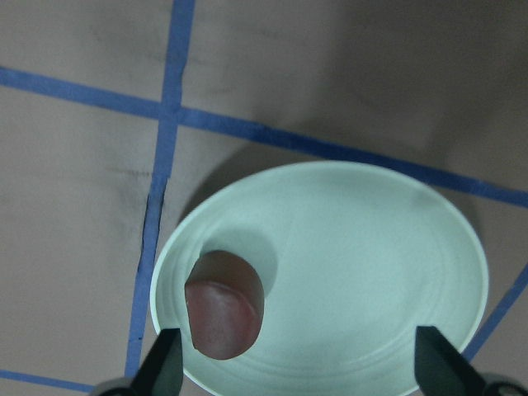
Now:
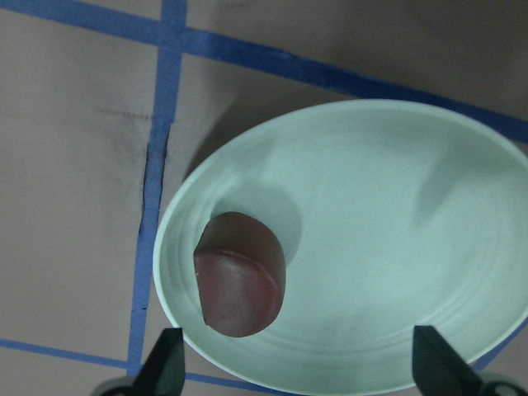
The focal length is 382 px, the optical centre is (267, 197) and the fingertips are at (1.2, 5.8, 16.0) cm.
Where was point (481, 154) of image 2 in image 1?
[417, 201]
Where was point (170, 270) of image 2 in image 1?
[164, 301]
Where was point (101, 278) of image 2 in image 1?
[102, 311]
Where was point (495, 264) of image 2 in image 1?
[444, 291]
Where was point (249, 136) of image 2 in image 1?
[231, 189]
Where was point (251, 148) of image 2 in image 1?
[234, 198]
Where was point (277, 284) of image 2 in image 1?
[255, 310]
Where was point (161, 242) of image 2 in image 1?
[157, 276]
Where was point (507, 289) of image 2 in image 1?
[456, 312]
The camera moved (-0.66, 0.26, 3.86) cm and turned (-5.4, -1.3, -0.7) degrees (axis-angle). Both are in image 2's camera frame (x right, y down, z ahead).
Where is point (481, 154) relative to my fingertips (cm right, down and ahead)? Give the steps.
In image 1: (417, 201)
Lens distortion: small
Without the rotation = (417, 201) rotated by (5.4, 1.3, 0.7) degrees = (428, 167)
Parallax in x = 428 - 481 = -53 px
Pixels from centre = 428 - 267 = 161 px
Depth = (focal length · move right - pixels from centre · move ahead) / parallax = (382 · (-0.66) - 161 · 3.86) / (-53) = (-252.12 - 621.46) / (-53) = -873.58 / (-53) = 16.5 cm
Right of the camera = (x - centre x) · depth / focal length = (481 - 267) · 16.5 / 382 = 9.2 cm
Down from the camera = (y - centre y) · depth / focal length = (154 - 197) · 16.5 / 382 = -1.9 cm
From the fingertips = (right, down, depth) - fingertips = (9.2, -1.9, 16.5) - (1.2, 5.8, 16.0) = (8.0, -7.7, 0.5) cm
Between the fingers? no
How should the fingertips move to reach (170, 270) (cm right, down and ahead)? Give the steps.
In image 1: (164, 301)
Lens distortion: small
Without the rotation = (164, 301) rotated by (5.4, 1.3, 0.7) degrees = (174, 262)
Parallax in y = 262 - 270 = -8 px, too small to triangulate
Estimated depth ≈ 20.0 cm
Right of the camera = (x - centre x) · depth / focal length = (170 - 267) · 20.0 / 382 = -5.1 cm
Down from the camera = (y - centre y) · depth / focal length = (270 - 197) · 20.0 / 382 = 3.8 cm
From the fingertips = (right, down, depth) - fingertips = (-5.1, 3.8, 20.0) - (1.2, 5.8, 16.0) = (-6.3, -2.0, 4.0) cm
Between the fingers? no
